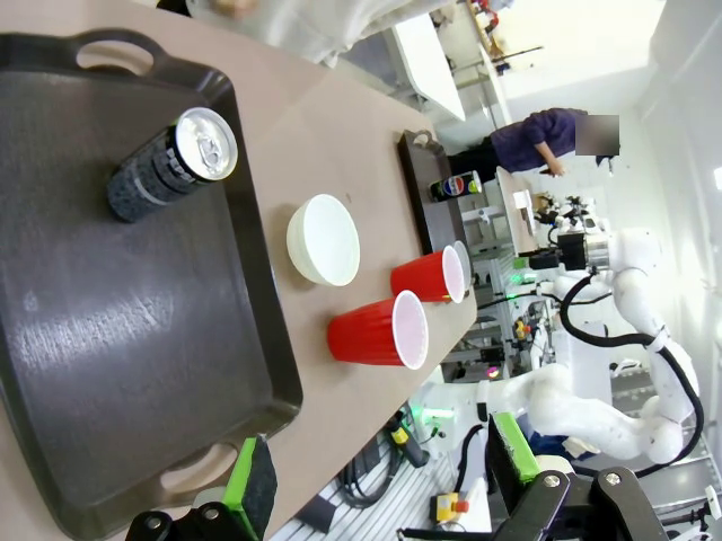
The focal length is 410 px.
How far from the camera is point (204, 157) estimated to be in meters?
0.240

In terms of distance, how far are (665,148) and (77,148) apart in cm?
453.8

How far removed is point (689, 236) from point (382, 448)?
12.952ft

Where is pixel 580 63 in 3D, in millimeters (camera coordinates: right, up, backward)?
(2048, 1987, -3065)

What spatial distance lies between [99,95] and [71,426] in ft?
0.895

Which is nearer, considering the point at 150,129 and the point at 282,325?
the point at 150,129

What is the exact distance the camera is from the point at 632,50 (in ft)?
9.189

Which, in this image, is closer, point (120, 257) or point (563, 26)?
point (120, 257)

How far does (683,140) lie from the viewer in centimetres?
288.0

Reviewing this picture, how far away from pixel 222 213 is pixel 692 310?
14.573 feet

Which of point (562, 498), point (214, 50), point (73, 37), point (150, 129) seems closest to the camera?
point (562, 498)

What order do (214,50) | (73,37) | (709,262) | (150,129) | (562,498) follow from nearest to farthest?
(562,498) < (73,37) < (150,129) < (214,50) < (709,262)

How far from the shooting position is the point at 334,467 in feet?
1.582

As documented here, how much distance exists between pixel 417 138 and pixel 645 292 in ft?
2.096

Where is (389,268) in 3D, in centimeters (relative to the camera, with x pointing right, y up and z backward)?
(5.0, 1.4, -70.5)

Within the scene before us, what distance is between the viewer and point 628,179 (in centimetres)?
349.4

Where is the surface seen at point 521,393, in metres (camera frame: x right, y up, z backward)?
(0.429, -0.312, -1.003)

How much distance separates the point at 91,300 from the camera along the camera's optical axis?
0.863 ft

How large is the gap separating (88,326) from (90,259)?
5.1cm

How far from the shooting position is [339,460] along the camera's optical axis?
49.3 centimetres

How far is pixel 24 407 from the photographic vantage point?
199 mm

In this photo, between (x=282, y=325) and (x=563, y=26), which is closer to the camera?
(x=282, y=325)

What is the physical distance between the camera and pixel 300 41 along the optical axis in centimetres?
56.1
